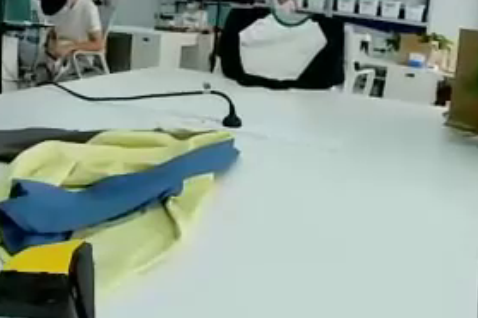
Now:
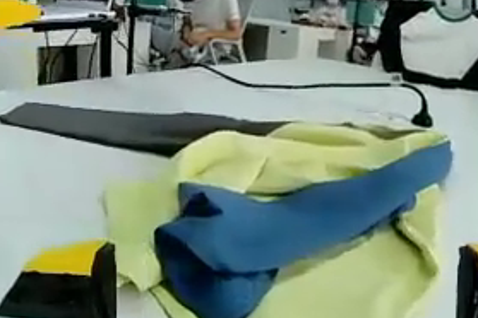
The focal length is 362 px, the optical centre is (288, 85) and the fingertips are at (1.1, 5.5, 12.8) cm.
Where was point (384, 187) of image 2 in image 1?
[160, 176]
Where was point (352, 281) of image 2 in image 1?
[121, 240]
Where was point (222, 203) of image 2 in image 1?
[31, 189]
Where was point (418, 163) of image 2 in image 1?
[199, 157]
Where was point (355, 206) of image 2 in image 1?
[134, 190]
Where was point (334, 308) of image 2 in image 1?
[104, 257]
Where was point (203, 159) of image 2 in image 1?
[33, 163]
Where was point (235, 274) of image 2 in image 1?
[40, 233]
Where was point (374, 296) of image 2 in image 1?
[133, 250]
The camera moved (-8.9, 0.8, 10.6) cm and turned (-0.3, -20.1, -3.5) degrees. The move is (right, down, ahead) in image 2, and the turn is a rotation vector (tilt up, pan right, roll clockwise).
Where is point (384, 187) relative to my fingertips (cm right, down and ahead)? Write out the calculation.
Match in image 1: (160, 176)
Lens distortion: too large to triangulate
Depth: about 28.1 cm
Right of the camera: about 7.9 cm
Down from the camera: about 8.4 cm
Offset = (right, down, depth) - fingertips = (7.9, 8.4, 28.1) - (1.1, 5.5, 12.8) = (6.8, 2.9, 15.3) cm
Between the fingers? no
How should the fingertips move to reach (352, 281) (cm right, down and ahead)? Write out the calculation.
Match in image 1: (121, 240)
Lens distortion: too large to triangulate
Depth: about 19.2 cm
Right of the camera: about 3.8 cm
Down from the camera: about 11.8 cm
Offset = (right, down, depth) - fingertips = (3.8, 11.8, 19.2) - (1.1, 5.5, 12.8) = (2.7, 6.3, 6.4) cm
Between the fingers? no
